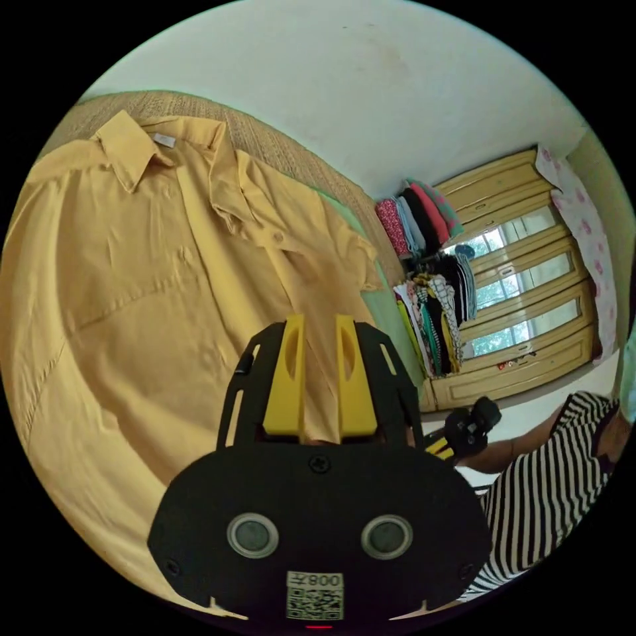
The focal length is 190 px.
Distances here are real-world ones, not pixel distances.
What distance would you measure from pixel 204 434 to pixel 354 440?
0.112 metres

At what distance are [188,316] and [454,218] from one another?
106.1cm

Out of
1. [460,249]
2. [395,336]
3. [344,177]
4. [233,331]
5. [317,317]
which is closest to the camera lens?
[233,331]

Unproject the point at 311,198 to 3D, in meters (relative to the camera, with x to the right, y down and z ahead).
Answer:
(-0.018, -0.240, 0.308)

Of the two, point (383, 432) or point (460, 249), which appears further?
point (460, 249)

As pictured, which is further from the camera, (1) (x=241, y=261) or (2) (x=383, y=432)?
(1) (x=241, y=261)

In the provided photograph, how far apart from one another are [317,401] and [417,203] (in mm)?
981

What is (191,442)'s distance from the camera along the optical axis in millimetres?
95

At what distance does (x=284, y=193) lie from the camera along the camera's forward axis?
0.259 meters

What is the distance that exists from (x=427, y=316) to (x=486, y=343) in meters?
0.927

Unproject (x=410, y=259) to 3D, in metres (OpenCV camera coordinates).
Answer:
(0.456, -0.329, 0.846)

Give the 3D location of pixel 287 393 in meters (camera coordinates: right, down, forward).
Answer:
(-0.014, 0.029, 0.073)

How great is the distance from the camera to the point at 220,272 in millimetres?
151

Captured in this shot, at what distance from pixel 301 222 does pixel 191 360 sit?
0.258 meters

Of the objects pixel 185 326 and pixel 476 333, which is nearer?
pixel 185 326

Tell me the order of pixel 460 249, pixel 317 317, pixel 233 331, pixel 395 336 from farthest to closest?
pixel 460 249
pixel 395 336
pixel 317 317
pixel 233 331

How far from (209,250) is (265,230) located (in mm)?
84

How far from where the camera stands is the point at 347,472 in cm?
4.4

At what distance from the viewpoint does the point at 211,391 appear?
4.73 inches

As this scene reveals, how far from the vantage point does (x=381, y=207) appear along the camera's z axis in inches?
31.40

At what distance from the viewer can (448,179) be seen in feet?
2.674

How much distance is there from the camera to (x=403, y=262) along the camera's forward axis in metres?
0.826

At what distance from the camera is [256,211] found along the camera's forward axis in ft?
0.667
